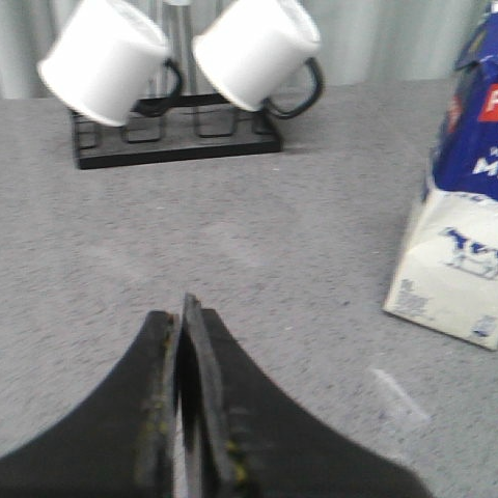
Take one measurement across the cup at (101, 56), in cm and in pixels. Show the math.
True size ≈ 12.6 cm
Opposite edges: (63, 31), (172, 104)
Size in pixels = √((172 - 63)² + (104 - 31)²) = 131 px
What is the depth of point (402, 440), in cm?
30.1
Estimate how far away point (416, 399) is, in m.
0.321
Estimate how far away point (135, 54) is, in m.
0.432
